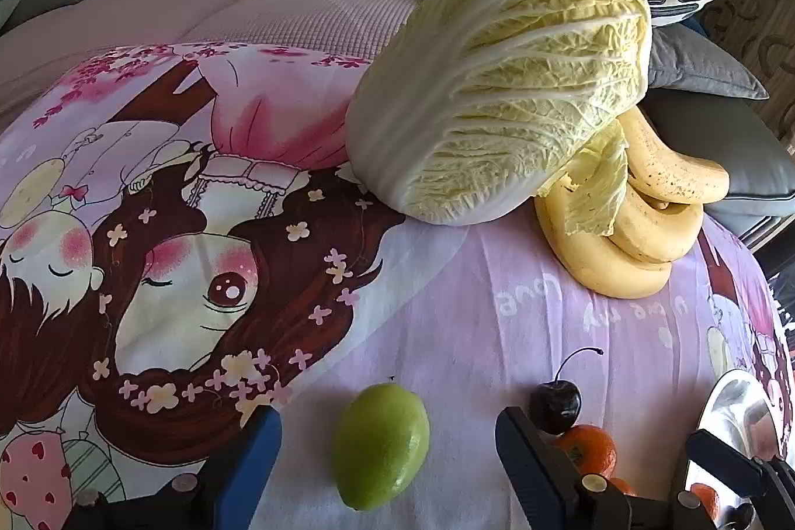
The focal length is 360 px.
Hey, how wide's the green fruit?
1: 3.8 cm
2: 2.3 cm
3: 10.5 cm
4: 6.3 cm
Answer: 1
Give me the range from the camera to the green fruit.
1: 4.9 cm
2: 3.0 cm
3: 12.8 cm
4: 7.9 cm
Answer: 3
